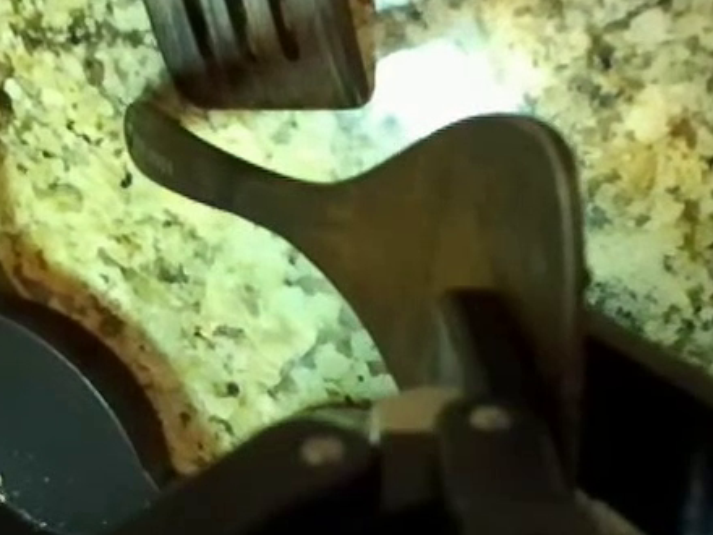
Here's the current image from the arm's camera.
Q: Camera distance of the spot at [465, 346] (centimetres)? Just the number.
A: 15.2
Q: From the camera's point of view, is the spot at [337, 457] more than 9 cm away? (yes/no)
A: yes
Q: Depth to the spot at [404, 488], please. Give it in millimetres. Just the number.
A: 124
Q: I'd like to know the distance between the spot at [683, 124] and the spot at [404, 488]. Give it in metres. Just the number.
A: 0.246
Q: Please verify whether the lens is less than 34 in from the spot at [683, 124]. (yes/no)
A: yes
